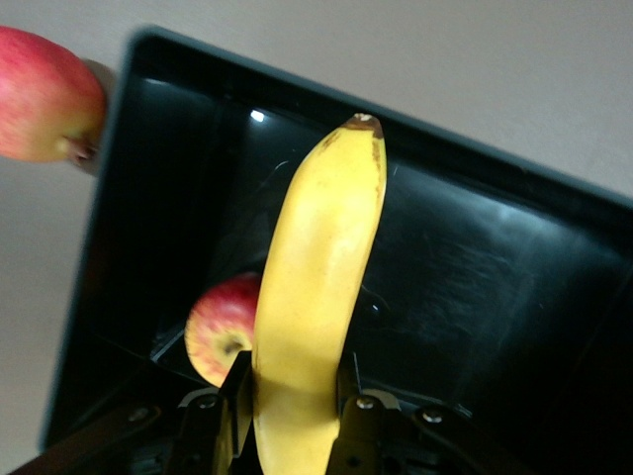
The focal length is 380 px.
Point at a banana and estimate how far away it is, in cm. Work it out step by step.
Pixel: (326, 227)
Endpoints: (262, 283), (354, 301)
Apparent size = sqrt((354 - 262)^2 + (301 - 283)^2) = 94 px
Actual size: about 3.3 cm
Distance = focal length * actual size / apparent size = 380 * 3.3 / 94 = 13.3 cm
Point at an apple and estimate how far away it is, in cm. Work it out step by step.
Pixel: (51, 96)
Endpoints: (52, 43), (52, 160)
Apparent size = 160 - 43 = 117 px
Actual size: about 6.9 cm
Distance = focal length * actual size / apparent size = 380 * 6.9 / 117 = 22.4 cm
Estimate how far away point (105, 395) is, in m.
0.258
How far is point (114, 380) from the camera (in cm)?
26.5
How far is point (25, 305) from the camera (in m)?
0.315
